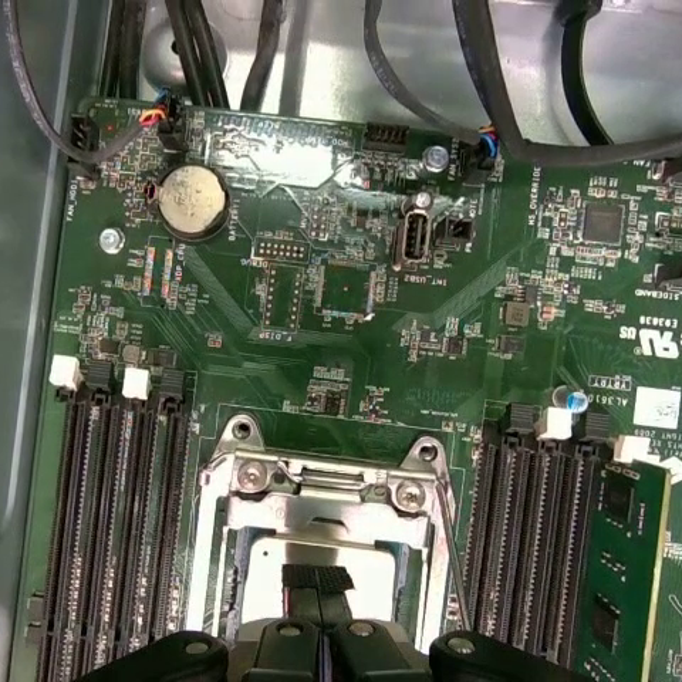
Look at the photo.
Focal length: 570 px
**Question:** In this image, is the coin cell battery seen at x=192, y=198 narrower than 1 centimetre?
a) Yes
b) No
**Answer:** b

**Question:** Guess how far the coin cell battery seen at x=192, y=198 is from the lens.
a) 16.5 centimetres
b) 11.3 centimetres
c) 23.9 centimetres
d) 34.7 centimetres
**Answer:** a

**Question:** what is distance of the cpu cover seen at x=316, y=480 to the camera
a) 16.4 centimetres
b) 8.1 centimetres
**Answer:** a

